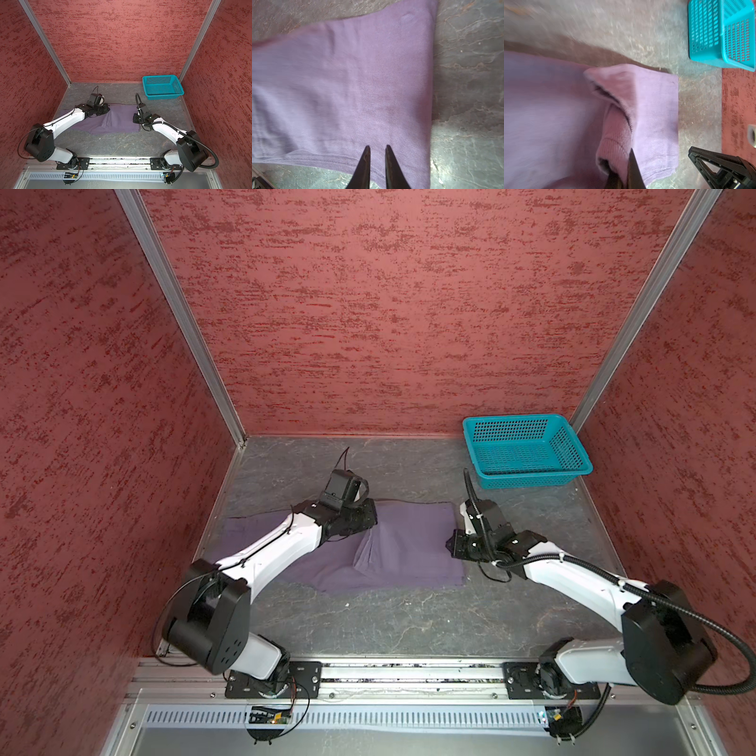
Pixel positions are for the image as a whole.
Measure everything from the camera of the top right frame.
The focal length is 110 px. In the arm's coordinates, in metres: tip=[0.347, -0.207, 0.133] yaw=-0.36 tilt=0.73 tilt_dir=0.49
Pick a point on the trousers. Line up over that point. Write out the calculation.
Trousers: pixel (539, 114)
Where the gripper would land: (592, 128)
Gap right in the picture ≈ -0.074 m
Gap up in the picture ≈ 0.028 m
Picture right, in the arm's axes = (cos(yaw), sin(yaw)) = (cos(-0.36), sin(-0.36)) = (0.936, -0.352)
Picture up, in the arm's axes = (-sin(yaw), cos(yaw)) = (0.352, 0.936)
Move = gap right * picture right + gap up * picture up = -0.074 * (0.936, -0.352) + 0.028 * (0.352, 0.936) = (-0.059, 0.052) m
New position = tip + move = (0.347, -0.207) + (-0.059, 0.052) = (0.288, -0.155) m
Length of the move = sqrt((-0.059)^2 + 0.052^2) = 0.079 m
Lined up to begin with (within 0.02 m)? 0.079 >= 0.02, so no
